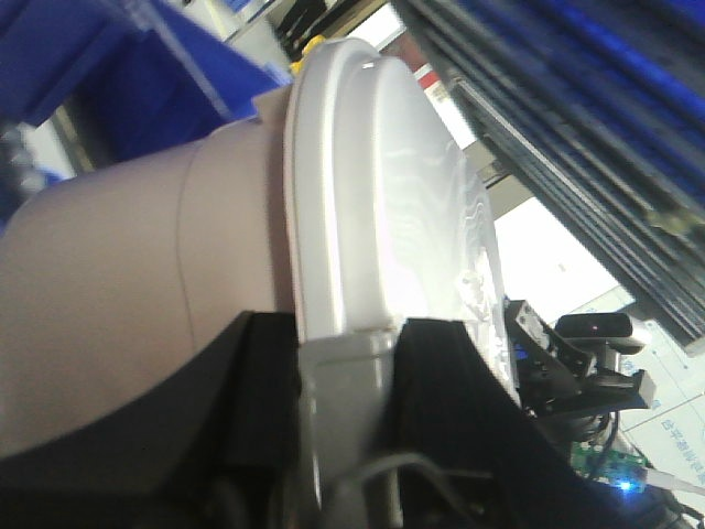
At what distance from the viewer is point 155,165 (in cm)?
17.9

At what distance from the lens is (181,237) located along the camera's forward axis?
15.6 centimetres

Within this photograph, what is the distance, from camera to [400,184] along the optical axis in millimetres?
139

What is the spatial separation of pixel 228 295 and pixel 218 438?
6.8 cm

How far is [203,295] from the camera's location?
0.149 metres

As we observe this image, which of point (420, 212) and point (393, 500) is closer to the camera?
point (393, 500)

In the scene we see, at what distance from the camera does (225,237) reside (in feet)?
0.481

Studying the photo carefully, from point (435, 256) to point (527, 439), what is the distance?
0.086 metres

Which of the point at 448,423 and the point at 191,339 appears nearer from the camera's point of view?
the point at 448,423

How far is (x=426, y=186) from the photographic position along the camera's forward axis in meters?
0.166

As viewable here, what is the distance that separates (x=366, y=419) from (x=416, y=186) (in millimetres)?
76

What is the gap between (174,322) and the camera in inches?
6.09

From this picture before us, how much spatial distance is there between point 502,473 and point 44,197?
0.602 feet

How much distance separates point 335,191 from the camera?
11.6 cm

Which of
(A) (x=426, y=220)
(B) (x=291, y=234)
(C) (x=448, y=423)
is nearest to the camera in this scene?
(C) (x=448, y=423)

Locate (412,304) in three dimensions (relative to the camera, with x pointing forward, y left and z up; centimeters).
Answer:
(12.9, -1.8, -1.5)

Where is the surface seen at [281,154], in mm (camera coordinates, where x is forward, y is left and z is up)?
(147, 15, 23)

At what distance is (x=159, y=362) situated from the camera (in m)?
0.159

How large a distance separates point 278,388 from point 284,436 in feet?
0.037

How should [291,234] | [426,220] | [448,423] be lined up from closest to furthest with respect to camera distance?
[448,423]
[291,234]
[426,220]

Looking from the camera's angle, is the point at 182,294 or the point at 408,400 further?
the point at 182,294

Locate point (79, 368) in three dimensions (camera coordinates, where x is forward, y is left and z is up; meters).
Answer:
(0.171, 0.080, -0.040)

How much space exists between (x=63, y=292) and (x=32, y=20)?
1.529 ft
